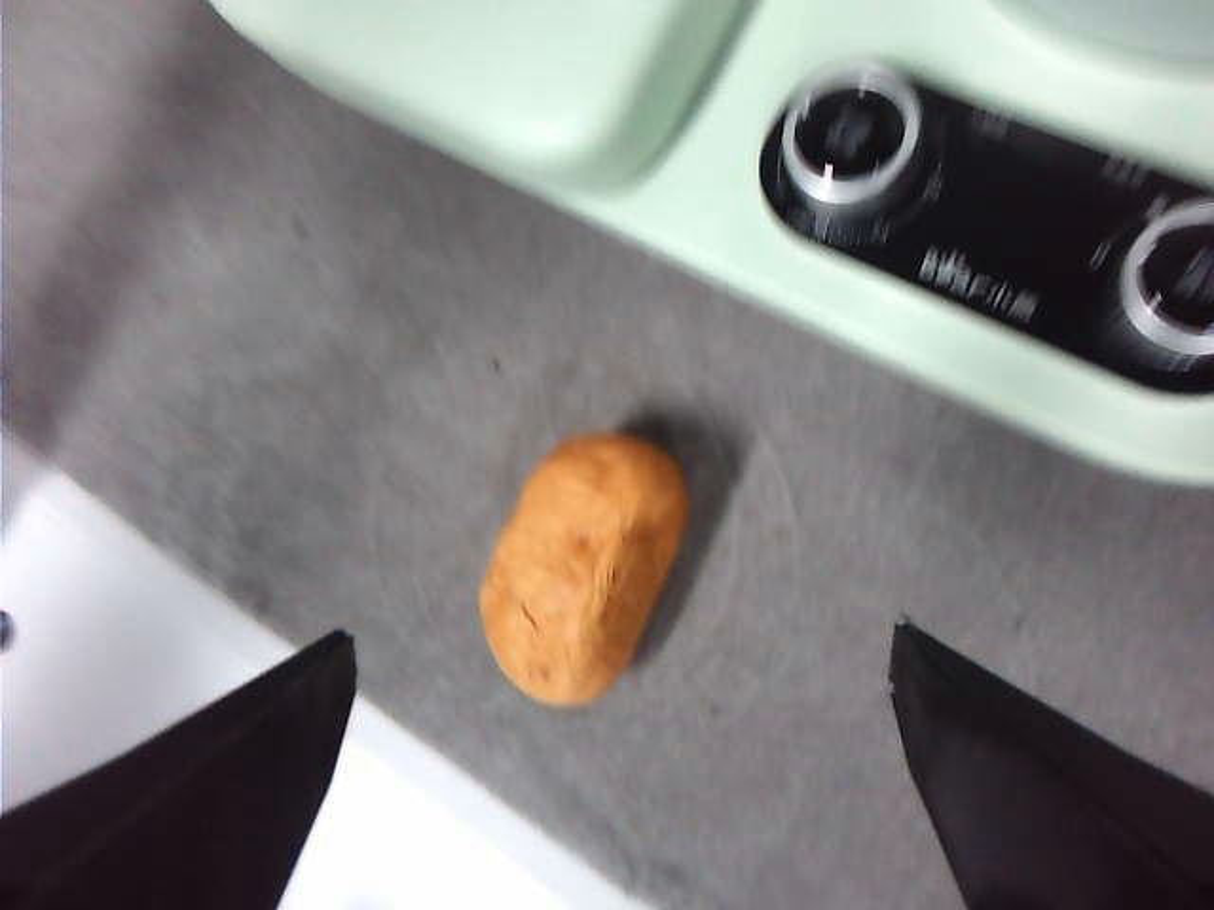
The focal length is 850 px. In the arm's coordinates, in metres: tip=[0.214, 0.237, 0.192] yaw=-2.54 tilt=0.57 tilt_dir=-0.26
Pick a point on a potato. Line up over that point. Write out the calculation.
Potato: pixel (583, 565)
Where the gripper would land: (823, 569)
Error right in the image ≈ -0.063 m
Error up in the image ≈ 0.002 m
Image right, in the arm's axes = (cos(yaw), sin(yaw)) = (cos(-2.54), sin(-2.54)) = (-0.824, -0.566)
Image up, in the arm's axes = (-sin(yaw), cos(yaw)) = (0.566, -0.824)
Move = error right · image right + error up · image up = -0.063 · (-0.824, -0.566) + 0.002 · (0.566, -0.824) = (0.053, 0.034) m
Goal = tip + move = (0.214, 0.237) + (0.053, 0.034) = (0.267, 0.271) m
Length of the move = √(0.053² + 0.034²) = 0.063 m
Lined up before the move (within 0.02 m)? 0.063 ≥ 0.02, so no
